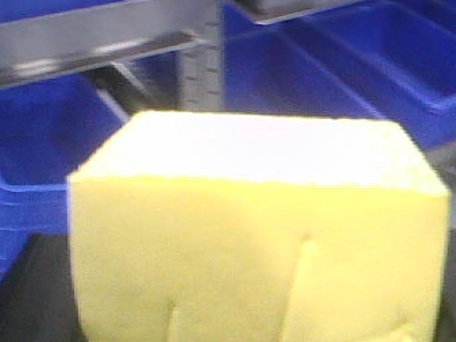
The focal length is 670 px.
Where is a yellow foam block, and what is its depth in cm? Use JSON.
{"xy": [258, 266], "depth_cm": 8.9}
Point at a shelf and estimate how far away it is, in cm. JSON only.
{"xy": [14, 52], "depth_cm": 98.5}
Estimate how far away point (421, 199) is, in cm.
8.9
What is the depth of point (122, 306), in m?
0.09
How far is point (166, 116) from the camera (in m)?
0.11
